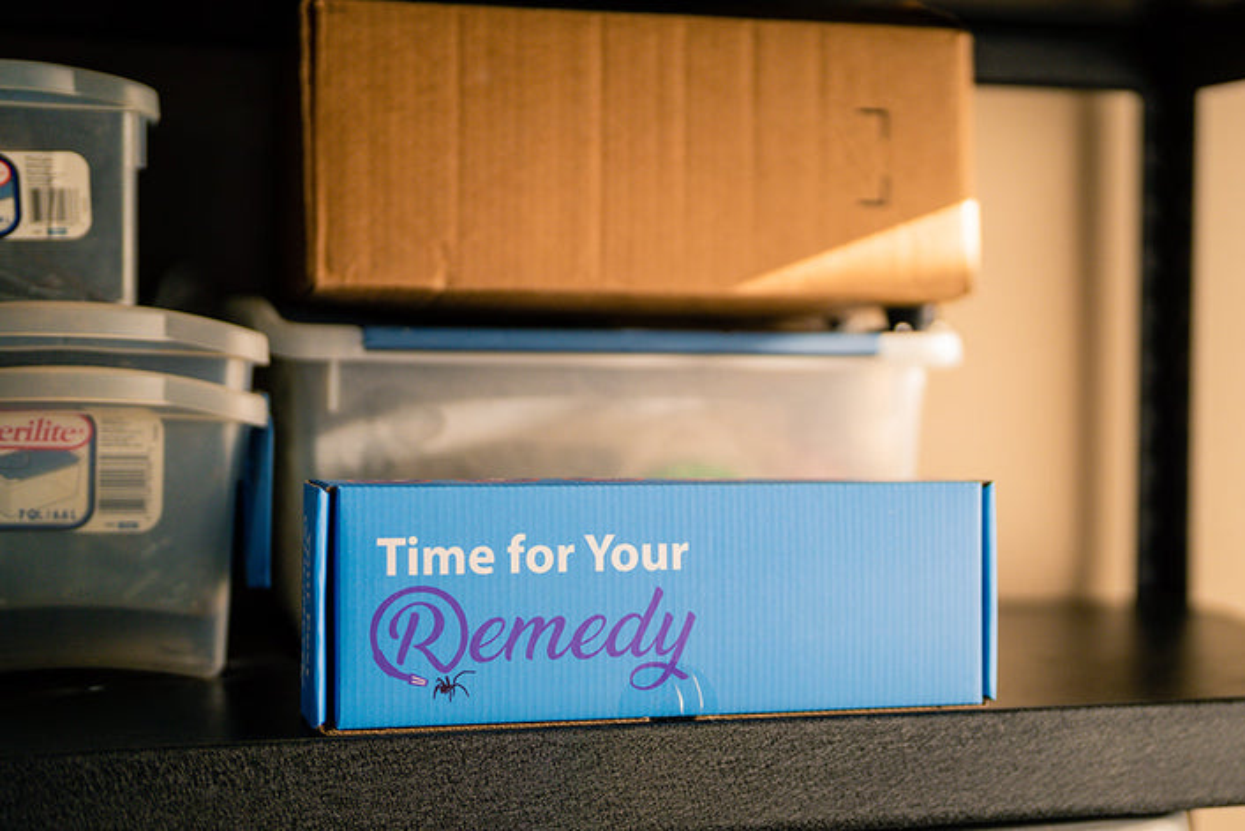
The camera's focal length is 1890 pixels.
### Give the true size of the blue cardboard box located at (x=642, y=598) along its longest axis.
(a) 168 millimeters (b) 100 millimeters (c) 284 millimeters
(c) 284 millimeters

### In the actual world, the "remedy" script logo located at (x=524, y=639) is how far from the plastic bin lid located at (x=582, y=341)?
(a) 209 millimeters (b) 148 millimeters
(a) 209 millimeters

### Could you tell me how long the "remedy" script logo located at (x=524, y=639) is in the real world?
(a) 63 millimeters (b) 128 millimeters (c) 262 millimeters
(b) 128 millimeters

